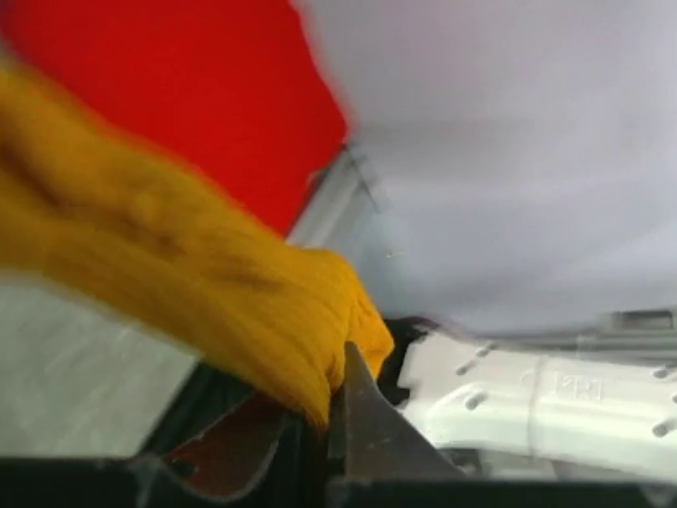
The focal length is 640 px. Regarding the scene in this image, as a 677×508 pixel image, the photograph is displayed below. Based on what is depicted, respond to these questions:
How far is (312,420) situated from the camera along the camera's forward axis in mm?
97

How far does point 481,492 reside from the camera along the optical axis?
0.107 ft

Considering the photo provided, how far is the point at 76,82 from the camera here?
13.82 inches

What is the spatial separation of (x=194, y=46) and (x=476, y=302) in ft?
1.563

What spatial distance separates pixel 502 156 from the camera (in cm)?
62.2

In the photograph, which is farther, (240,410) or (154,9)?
(154,9)

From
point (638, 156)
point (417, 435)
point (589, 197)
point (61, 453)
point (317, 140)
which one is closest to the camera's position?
point (417, 435)

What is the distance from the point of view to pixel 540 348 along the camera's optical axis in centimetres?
74.2

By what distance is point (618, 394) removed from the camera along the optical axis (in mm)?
351

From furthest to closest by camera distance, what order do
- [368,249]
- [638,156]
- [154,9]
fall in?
[368,249] > [638,156] > [154,9]

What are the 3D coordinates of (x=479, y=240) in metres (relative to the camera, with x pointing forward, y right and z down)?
(0.702, 0.155, -0.015)

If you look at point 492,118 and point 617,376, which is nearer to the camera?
point 617,376

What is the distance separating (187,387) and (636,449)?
287 millimetres

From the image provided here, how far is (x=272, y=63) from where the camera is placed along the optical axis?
18.52 inches

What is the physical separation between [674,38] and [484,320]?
389mm

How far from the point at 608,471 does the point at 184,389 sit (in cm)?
27.7

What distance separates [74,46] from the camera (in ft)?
1.137

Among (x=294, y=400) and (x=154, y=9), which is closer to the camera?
(x=294, y=400)

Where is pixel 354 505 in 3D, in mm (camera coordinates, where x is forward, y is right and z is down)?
(32, 1, 13)

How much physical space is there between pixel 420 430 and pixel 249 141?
227 mm

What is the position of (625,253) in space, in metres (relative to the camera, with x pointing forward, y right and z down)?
(0.651, 0.295, -0.001)

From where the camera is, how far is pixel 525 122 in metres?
0.589

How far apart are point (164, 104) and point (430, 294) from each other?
0.465 metres
